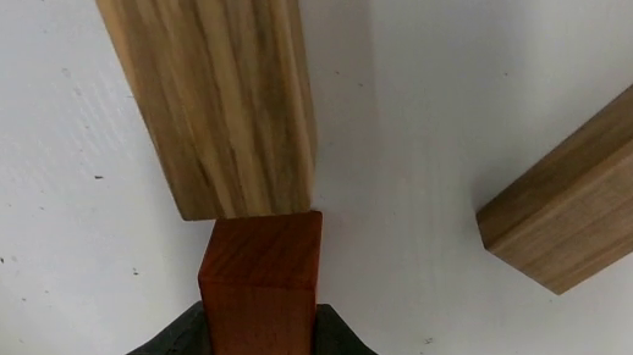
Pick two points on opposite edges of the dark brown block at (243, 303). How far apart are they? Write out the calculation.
True size ≈ 2.9 cm
Opposite edges: (203, 301), (315, 308)
Apparent size = sqrt((315 - 203)^2 + (308 - 301)^2) = 112 px
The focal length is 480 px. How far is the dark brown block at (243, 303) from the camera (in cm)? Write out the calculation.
Distance from the camera = focal length * true size / apparent size = 480 * 2.9 / 112 = 12.4 cm
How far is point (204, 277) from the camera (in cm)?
12.0
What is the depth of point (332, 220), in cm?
14.0
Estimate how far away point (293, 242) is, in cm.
12.5
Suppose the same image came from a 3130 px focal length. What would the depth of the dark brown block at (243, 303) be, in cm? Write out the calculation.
Distance from the camera = focal length * true size / apparent size = 3130 * 2.9 / 112 = 81.0 cm
